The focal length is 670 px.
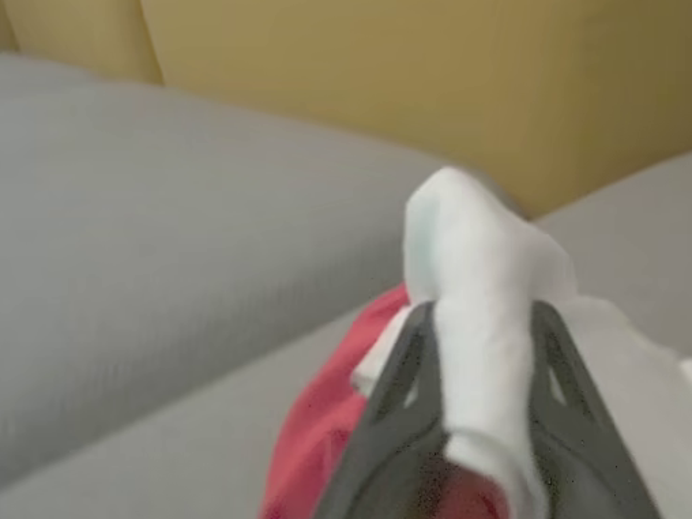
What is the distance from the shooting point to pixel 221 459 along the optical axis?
295 millimetres

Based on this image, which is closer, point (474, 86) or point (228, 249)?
point (228, 249)

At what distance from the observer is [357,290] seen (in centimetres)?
55.5

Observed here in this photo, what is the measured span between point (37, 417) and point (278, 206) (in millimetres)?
259

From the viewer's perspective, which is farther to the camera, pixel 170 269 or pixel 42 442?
pixel 170 269

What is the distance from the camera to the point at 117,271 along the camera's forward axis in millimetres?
551

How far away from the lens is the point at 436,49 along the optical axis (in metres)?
0.75

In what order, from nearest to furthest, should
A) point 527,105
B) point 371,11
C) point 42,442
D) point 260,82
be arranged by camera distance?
point 42,442 < point 527,105 < point 371,11 < point 260,82

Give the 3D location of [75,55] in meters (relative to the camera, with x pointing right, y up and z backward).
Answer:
(-0.680, 0.525, -1.878)

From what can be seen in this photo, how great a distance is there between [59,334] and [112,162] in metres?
0.36

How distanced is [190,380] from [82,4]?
146.2 cm

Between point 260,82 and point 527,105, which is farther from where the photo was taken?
point 260,82

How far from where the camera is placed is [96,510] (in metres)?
0.29

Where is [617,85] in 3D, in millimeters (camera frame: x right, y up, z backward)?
(268, 175, -627)

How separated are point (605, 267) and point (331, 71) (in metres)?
0.65

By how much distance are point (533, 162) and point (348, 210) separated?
0.22m

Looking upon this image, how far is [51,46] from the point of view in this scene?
2074 millimetres

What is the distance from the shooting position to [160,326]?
499 mm

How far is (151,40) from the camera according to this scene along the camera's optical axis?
151.2 cm

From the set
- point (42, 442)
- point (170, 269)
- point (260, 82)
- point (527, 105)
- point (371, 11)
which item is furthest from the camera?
point (260, 82)

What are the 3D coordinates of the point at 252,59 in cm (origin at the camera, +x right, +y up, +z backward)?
(-14.5, 32.3, -113.1)

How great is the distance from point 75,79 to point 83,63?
0.949ft

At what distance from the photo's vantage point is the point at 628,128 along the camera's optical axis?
651 millimetres
